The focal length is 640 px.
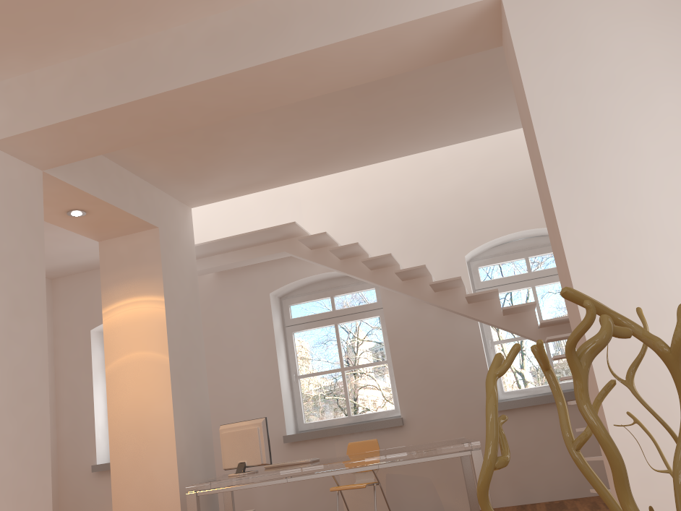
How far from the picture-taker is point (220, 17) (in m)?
3.71

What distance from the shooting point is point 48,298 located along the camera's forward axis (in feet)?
26.9

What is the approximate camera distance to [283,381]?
24.2 ft

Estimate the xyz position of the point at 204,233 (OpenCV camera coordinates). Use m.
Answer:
(-1.68, -0.28, 7.92)

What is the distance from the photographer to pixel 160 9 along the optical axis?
3607 mm

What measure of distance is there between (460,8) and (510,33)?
1.02ft

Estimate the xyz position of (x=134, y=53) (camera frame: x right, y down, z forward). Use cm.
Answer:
(-122, -120, 381)

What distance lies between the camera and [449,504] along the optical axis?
21.4 ft

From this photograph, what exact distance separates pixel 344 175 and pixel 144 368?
10.8 ft

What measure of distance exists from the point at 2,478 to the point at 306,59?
9.42 feet

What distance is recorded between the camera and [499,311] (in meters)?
6.15

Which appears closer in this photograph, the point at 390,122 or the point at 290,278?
the point at 390,122

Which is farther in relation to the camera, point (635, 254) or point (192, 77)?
point (192, 77)

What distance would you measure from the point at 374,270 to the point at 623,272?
382cm

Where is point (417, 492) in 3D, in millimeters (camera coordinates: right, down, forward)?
(795, 2450, 6622)

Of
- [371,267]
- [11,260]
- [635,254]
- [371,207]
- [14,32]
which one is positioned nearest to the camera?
[635,254]

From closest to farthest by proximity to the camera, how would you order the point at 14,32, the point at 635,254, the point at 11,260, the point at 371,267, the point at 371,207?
the point at 635,254 < the point at 14,32 < the point at 11,260 < the point at 371,267 < the point at 371,207

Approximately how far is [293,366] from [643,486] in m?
5.29

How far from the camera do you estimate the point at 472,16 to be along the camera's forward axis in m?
3.43

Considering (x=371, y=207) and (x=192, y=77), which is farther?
(x=371, y=207)

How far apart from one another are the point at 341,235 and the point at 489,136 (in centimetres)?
202

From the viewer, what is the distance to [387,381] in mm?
9035

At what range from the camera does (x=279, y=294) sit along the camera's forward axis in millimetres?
7721
